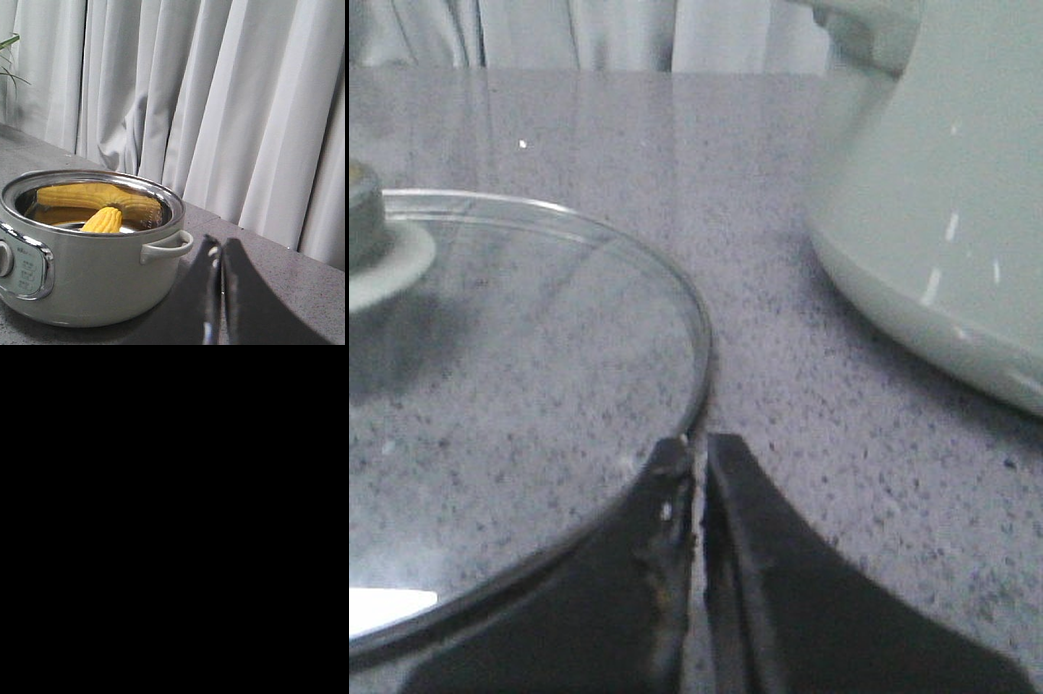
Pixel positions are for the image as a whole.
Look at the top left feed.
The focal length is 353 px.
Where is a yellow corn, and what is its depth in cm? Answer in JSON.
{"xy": [103, 220], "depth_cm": 52.5}
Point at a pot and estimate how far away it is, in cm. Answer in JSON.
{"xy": [99, 282], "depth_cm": 39.4}
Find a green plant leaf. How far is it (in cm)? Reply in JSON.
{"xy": [6, 43], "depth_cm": 123.2}
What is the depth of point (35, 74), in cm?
124.5
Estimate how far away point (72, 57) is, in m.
1.110
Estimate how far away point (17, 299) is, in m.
0.402
